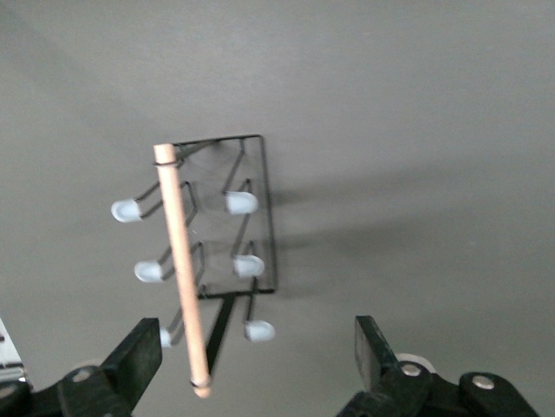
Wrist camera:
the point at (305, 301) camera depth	19.6 inches
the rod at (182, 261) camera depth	11.2 inches
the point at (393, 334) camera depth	20.1 inches
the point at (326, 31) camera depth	15.6 inches
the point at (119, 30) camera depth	15.9 inches
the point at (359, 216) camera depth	18.1 inches
